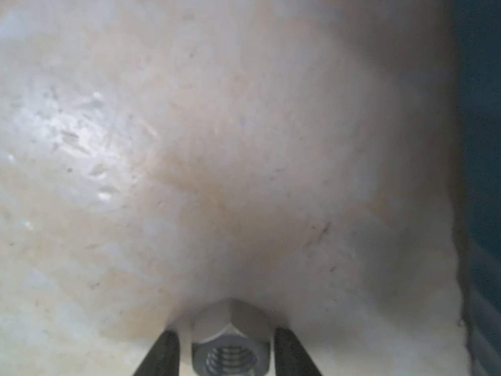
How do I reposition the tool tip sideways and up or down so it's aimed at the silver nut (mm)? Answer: Left by 1 millimetre / down by 2 millimetres.
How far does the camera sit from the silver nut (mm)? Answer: 90 millimetres.
